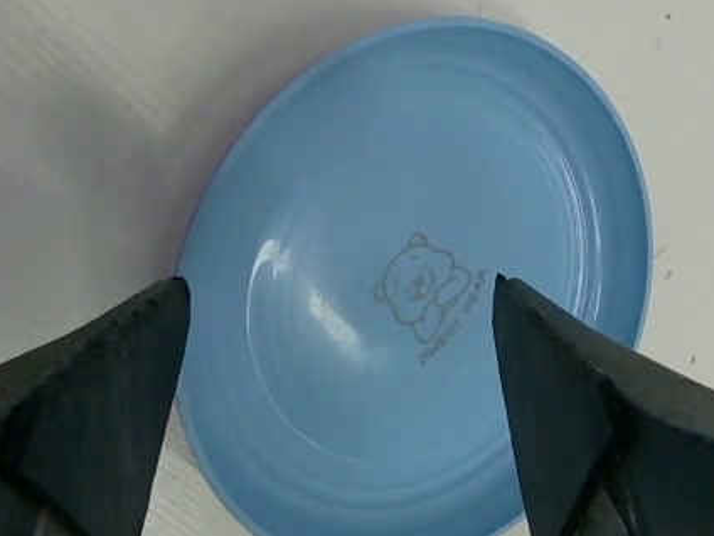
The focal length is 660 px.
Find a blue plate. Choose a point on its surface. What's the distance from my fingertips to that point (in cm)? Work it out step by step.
Where the fingertips would meet: at (334, 326), depth ≈ 14.8 cm
Blue plate: at (426, 295), depth ≈ 25.6 cm
Ahead = object depth − fingertip depth = 25.6 − 14.8 = 10.8 cm
Right of the fingertips ≈ 3.0 cm
Down from the fingertips ≈ 0.6 cm
Total distance = √(ahead² + right² + down²) = √(10.8² + 3.0² + 0.6²) = 11.2 cm
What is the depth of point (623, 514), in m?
0.075
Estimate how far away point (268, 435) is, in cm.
23.0
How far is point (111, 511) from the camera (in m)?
0.107
